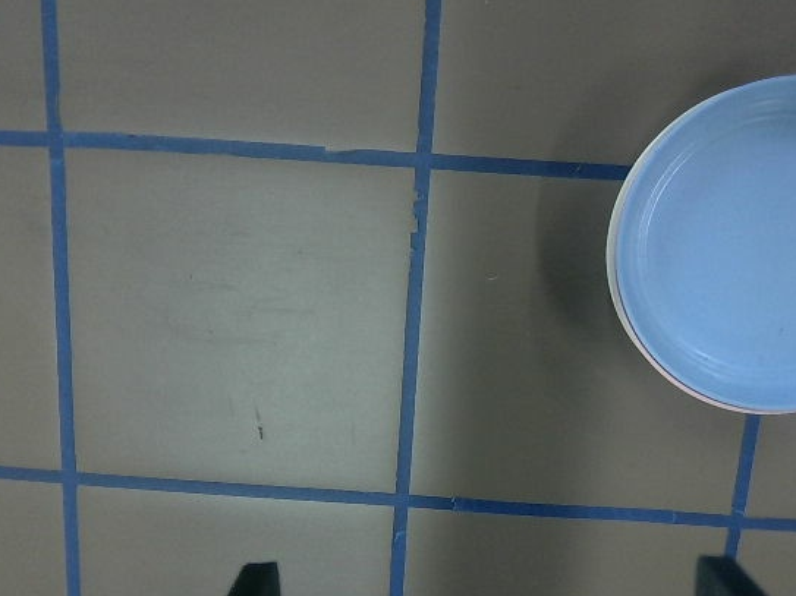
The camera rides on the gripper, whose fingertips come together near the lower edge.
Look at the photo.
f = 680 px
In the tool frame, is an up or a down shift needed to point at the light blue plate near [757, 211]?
Up.
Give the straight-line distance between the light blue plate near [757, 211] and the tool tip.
Roughly 367 mm.
